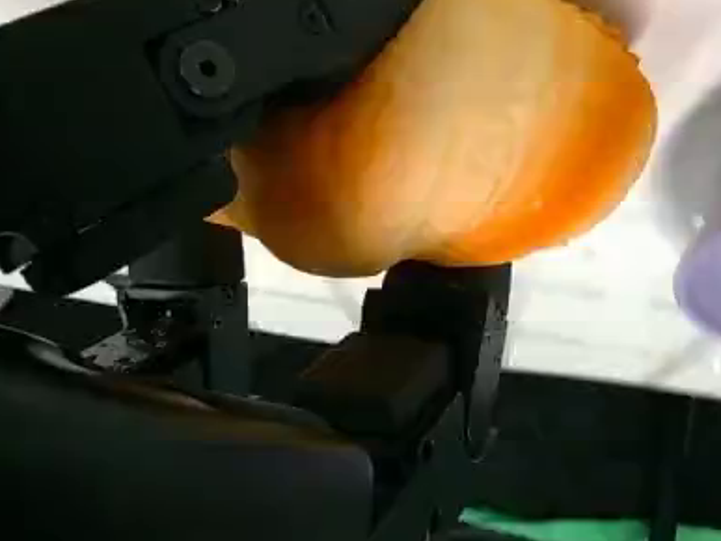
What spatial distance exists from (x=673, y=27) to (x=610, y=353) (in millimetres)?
293

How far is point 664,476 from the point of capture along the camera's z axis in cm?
71.3

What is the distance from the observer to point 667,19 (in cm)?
12.5

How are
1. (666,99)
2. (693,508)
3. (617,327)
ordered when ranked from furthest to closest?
(693,508), (617,327), (666,99)

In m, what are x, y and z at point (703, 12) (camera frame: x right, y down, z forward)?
(0.058, -0.044, 0.121)

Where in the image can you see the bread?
(457,129)

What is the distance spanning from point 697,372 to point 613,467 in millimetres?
369

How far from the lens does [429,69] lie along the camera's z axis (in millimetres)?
97

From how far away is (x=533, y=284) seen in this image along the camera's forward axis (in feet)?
0.973

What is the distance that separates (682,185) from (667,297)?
4.05 inches

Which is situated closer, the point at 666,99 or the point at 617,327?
the point at 666,99

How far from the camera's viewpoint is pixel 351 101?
0.097m

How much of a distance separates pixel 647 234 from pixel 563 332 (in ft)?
0.514

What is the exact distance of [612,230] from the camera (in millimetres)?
223

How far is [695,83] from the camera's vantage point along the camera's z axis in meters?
0.140

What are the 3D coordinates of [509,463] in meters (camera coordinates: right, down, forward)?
(0.153, 0.198, 0.743)

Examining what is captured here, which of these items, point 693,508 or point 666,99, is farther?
point 693,508

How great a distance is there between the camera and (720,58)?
0.431 feet
